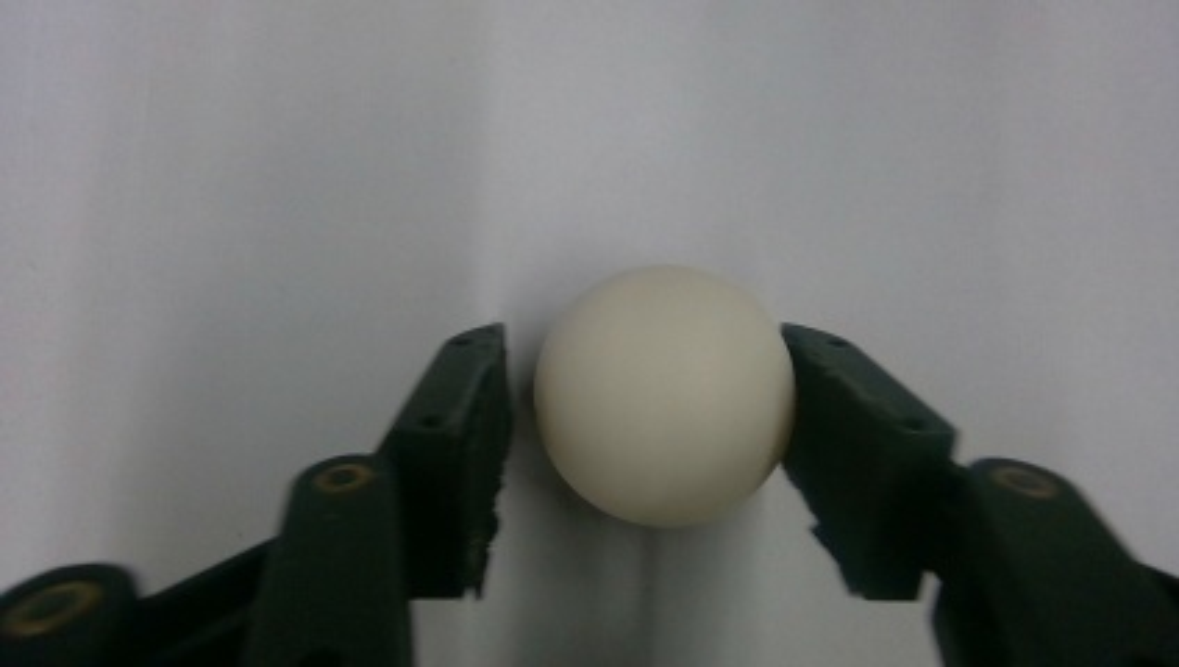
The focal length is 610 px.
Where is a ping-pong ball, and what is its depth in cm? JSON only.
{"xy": [665, 371], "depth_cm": 7.5}
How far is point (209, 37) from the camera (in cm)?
12.5
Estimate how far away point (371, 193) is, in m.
0.12
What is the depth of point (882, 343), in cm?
12.2
